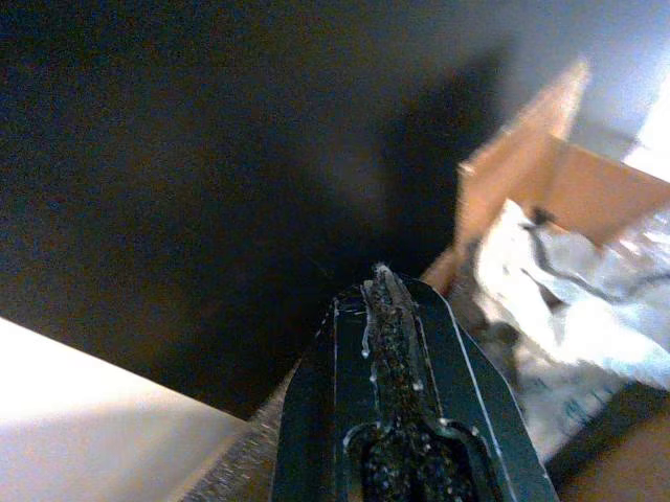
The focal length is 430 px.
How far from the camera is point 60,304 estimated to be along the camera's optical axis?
0.585ft

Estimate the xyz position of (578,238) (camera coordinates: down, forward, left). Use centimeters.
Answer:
(-0.8, 32.0, -17.9)

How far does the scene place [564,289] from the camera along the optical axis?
0.30 m

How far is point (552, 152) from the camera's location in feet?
1.18

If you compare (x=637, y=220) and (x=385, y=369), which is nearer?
(x=385, y=369)

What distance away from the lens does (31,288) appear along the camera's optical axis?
0.547 feet

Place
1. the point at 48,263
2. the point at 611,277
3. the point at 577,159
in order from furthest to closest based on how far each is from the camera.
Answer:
1. the point at 577,159
2. the point at 611,277
3. the point at 48,263

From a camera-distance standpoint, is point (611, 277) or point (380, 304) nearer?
point (380, 304)

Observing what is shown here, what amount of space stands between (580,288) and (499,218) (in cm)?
7.5

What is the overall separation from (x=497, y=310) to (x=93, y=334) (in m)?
0.26

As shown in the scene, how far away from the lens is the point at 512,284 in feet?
1.00

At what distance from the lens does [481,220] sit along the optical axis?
316 millimetres

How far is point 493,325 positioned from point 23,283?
296 millimetres

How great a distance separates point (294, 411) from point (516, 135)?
0.28m

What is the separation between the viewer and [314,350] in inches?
2.99

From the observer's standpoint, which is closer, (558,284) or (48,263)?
(48,263)

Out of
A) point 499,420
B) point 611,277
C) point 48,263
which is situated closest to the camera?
point 499,420

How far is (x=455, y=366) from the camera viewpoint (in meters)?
0.07

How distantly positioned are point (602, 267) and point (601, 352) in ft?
0.20

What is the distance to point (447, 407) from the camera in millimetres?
62

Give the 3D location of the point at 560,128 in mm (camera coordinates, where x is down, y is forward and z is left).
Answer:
(-99, 347, -180)

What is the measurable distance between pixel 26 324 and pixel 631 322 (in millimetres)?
337

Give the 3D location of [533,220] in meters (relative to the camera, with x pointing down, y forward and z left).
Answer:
(-0.028, 0.396, -0.180)
